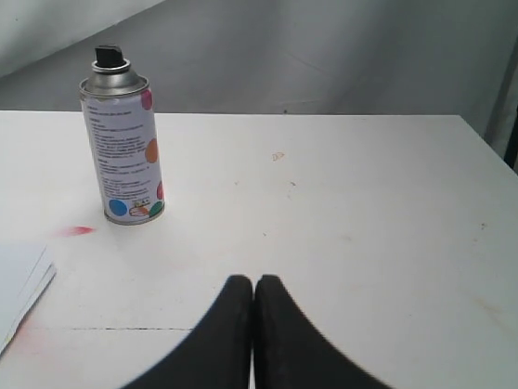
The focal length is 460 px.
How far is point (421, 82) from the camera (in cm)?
74.3
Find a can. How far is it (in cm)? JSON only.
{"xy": [116, 97], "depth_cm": 35.9}
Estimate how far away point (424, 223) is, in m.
0.414
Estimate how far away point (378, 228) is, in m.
0.406
